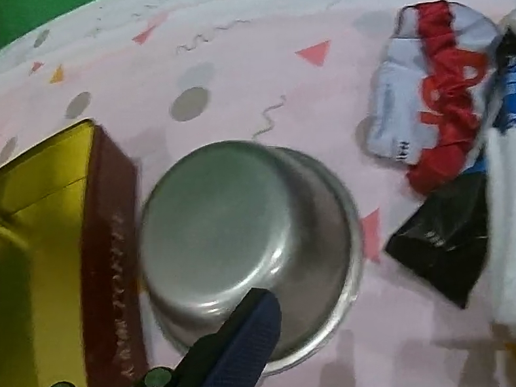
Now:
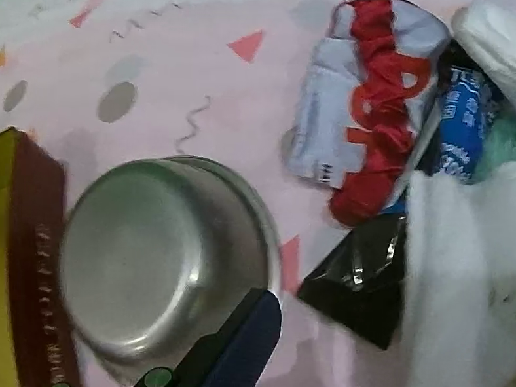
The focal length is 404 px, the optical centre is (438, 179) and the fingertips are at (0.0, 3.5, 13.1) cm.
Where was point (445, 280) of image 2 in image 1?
out of view
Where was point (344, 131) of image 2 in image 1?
[417, 114]
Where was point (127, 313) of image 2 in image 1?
[210, 277]
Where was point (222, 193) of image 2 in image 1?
[305, 171]
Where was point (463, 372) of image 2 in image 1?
out of view
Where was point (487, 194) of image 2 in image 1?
out of view
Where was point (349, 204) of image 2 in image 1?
[426, 174]
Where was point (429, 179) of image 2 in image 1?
[502, 135]
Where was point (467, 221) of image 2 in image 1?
out of view
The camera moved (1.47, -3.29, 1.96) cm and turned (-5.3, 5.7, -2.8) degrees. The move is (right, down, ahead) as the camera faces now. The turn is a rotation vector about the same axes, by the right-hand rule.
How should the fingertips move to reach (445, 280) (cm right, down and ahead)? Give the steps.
In image 1: out of view, so can't triangulate
Depth ~ 13.0 cm
Right of the camera = (x - centre x) * depth / focal length = (445 - 438) * 13.0 / 404 = 0.2 cm
Down from the camera = (y - centre y) * depth / focal length = (280 - 179) * 13.0 / 404 = 3.2 cm
From the fingertips = (right, down, depth) - fingertips = (0.2, 3.2, 13.0) - (0.0, 3.5, 13.1) = (0.2, -0.3, -0.1) cm
If I closed now, would that point be between the fingertips? yes
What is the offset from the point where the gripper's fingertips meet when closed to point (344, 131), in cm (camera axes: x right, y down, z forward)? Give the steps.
In image 1: (417, 114)
Lens distortion: small
Without the rotation = (417, 114) rotated by (5.3, -5.7, 2.8) degrees = (380, 72)
Shift in y = 72 - 131 = -59 px
Pixels from centre = 72 - 179 = -107 px
Depth = (focal length * move down - pixels from centre * move ahead) / shift = (404 * (-3.29) - (-107) * 1.96) / (-59) = (-1329.16 - (-209.72)) / (-59) = -1119.44 / (-59) = 19.0 cm
Right of the camera = (x - centre x) * depth / focal length = (344 - 438) * 19.0 / 404 = -4.4 cm
Down from the camera = (y - centre y) * depth / focal length = (131 - 179) * 19.0 / 404 = -2.3 cm
From the fingertips = (right, down, depth) - fingertips = (-4.4, -2.3, 19.0) - (0.0, 3.5, 13.1) = (-4.4, -5.8, 5.9) cm
If I closed now, would that point be between the fingertips? no
